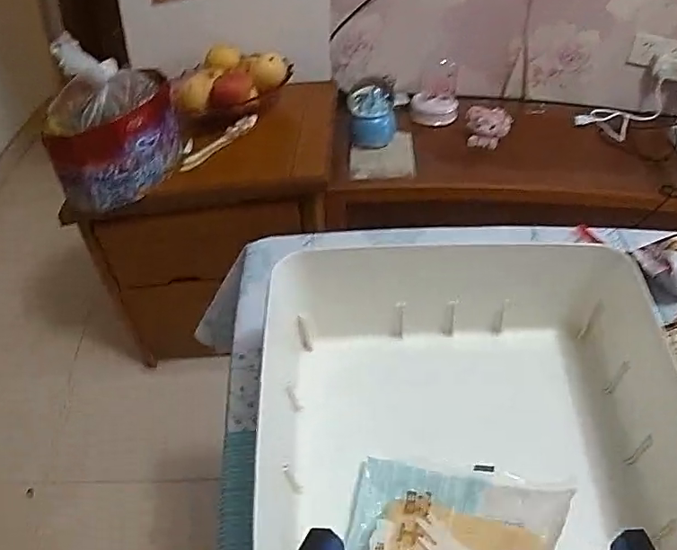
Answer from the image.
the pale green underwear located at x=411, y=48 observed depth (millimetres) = not found
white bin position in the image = x=456, y=368
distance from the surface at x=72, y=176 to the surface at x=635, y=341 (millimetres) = 858
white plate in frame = no
